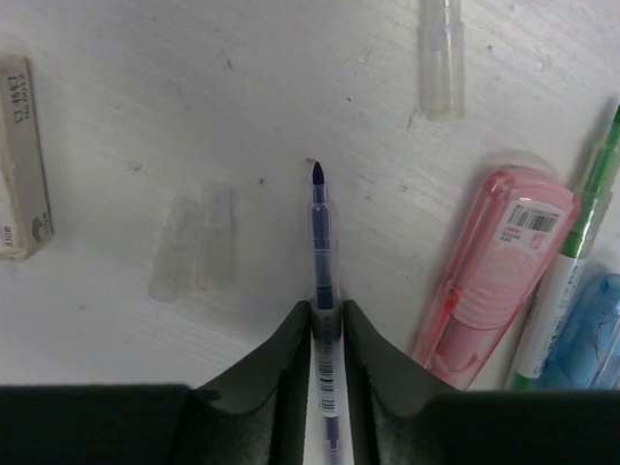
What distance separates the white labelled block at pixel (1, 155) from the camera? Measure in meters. approximately 0.115m
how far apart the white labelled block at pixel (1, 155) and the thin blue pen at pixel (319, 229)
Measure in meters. approximately 0.084m
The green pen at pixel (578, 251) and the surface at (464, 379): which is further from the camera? the surface at (464, 379)
